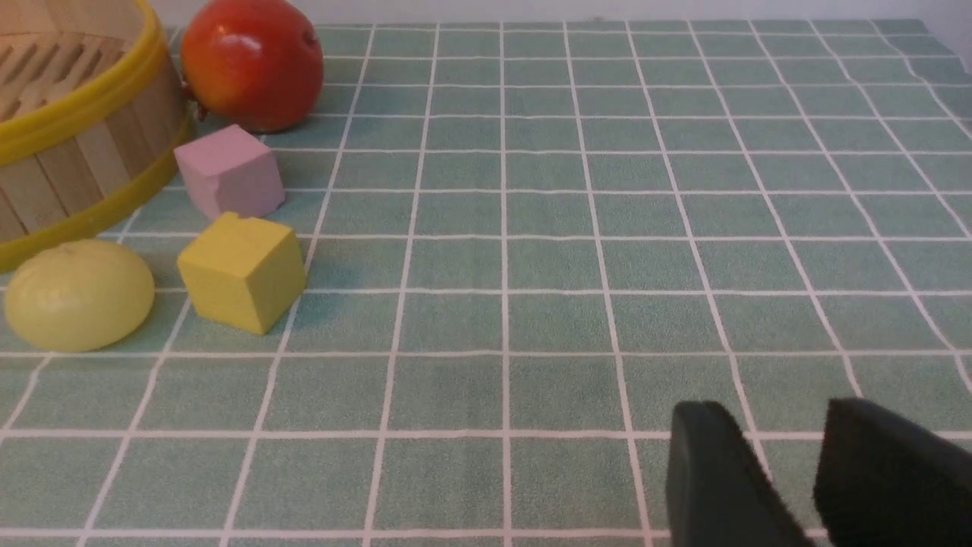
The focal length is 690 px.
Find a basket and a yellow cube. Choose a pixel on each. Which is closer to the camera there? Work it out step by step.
Basket: at (96, 118), depth ≈ 33.2 cm
Yellow cube: at (241, 264), depth ≈ 28.8 cm
Compare the depths: 28.8 < 33.2
Closer to the camera: yellow cube
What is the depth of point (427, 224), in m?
0.365
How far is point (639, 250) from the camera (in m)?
0.350
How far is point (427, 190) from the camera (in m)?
0.387
